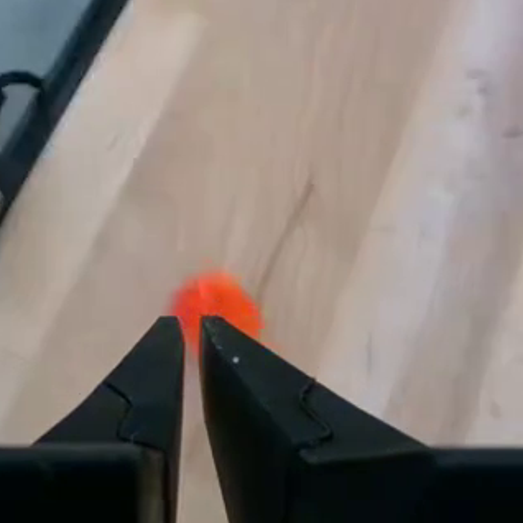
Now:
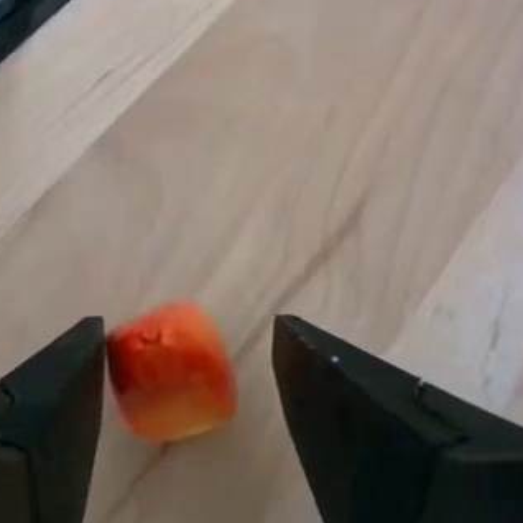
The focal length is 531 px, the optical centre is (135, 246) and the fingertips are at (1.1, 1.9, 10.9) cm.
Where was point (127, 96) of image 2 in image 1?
[133, 151]
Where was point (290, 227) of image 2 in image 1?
[269, 204]
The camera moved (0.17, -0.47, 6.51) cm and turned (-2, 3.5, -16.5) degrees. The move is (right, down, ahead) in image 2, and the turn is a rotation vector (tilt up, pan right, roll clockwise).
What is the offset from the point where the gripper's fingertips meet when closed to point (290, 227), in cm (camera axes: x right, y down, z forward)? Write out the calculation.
Same point in image 1: (269, 204)
Lens distortion: small
Corrected for the turn = (269, 204) rotated by (2, -3.5, 16.5) degrees = (245, 221)
Parallax in x = 245 - 290 = -45 px
Pixels from centre = 245 - 135 = 110 px
Depth = (focal length * move right - pixels from centre * move ahead) / parallax = (531 * 0.17 - 110 * 6.51) / (-45) = (90.27 - 716.1) / (-45) = -625.83 / (-45) = 13.9 cm
Right of the camera = (x - centre x) * depth / focal length = (290 - 135) * 13.9 / 531 = 4.1 cm
Down from the camera = (y - centre y) * depth / focal length = (227 - 246) * 13.9 / 531 = -0.5 cm
Offset = (right, down, depth) - fingertips = (4.1, -0.5, 13.9) - (1.1, 1.9, 10.9) = (3.0, -2.4, 3.0) cm
Would the fingertips close on that exact spot? no
